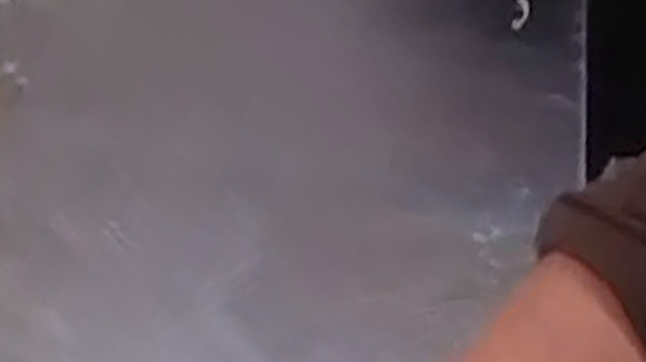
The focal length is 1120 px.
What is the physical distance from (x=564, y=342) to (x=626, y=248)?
34mm

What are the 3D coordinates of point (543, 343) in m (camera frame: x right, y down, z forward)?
(0.068, 0.050, 0.345)

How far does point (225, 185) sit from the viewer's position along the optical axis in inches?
21.85

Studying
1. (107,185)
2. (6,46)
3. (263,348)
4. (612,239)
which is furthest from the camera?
(6,46)

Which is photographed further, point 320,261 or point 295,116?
point 295,116

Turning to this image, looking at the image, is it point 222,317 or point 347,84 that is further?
point 347,84

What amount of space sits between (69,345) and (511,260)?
0.204 m

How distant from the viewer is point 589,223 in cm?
35.7

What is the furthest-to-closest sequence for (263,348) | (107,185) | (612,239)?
(107,185) → (263,348) → (612,239)

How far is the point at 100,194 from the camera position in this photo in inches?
21.44

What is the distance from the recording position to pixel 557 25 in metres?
0.647

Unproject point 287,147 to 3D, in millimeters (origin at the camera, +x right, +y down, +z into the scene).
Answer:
(-20, -18, 617)

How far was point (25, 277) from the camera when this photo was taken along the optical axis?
1.698ft

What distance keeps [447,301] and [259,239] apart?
0.093m

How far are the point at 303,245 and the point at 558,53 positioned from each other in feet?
0.674

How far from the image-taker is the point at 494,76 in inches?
24.75

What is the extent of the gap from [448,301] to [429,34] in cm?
19.4

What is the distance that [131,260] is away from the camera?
20.14 inches

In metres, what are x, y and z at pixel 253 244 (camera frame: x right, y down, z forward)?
(-0.033, 0.030, 0.530)

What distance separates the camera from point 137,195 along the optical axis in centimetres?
55.2

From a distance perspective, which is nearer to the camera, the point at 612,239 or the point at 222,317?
the point at 612,239

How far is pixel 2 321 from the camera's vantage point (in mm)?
495

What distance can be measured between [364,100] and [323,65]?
3.4 centimetres
